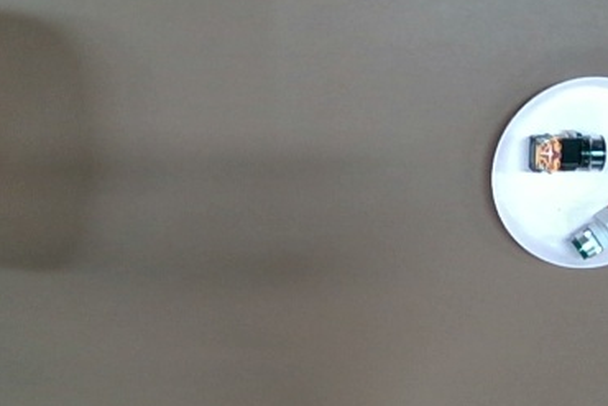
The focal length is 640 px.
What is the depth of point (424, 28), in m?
0.597
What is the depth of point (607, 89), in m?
0.597
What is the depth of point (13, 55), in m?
0.613
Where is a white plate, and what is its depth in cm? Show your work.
Location: (543, 207)
Opposite edges: (589, 78), (589, 267)
Size in the image = 267 − 78 = 189 px
True size ≈ 18.2 cm
Depth = focal length × true size / size in the image = 640 × 18.2 / 189 = 61.6 cm
